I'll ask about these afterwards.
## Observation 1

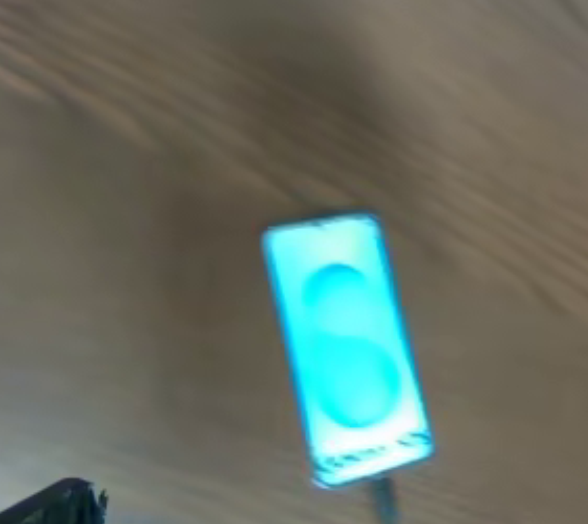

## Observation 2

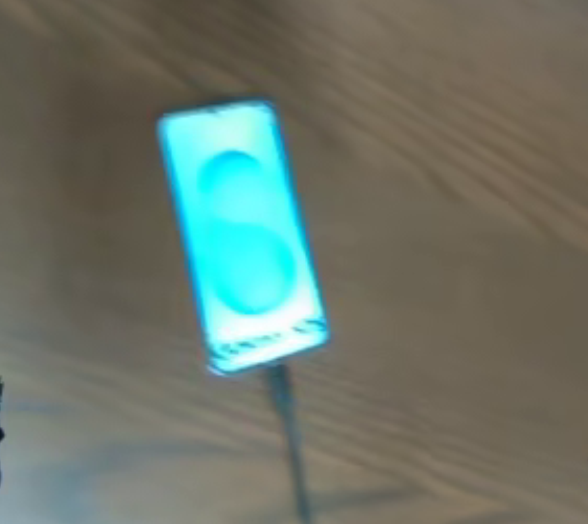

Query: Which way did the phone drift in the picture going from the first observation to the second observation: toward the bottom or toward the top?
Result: Toward the top.
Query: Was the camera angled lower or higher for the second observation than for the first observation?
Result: Lower.
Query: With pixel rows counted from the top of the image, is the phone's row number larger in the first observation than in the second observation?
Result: Yes.
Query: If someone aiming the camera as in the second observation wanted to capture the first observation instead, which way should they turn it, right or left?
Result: Left.
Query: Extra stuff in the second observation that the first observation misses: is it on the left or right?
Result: Right.
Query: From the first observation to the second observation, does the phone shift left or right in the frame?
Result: Left.
